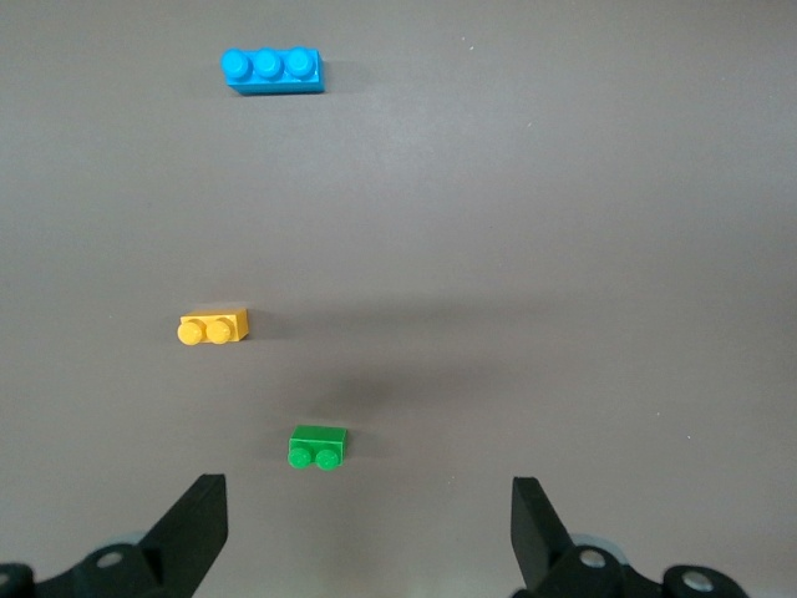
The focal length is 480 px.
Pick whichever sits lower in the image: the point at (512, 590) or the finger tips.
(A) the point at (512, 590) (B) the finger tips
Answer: A
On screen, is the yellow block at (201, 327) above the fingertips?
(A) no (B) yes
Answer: B
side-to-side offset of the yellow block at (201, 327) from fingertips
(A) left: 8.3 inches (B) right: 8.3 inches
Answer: A
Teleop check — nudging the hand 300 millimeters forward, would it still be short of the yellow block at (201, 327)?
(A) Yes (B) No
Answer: A
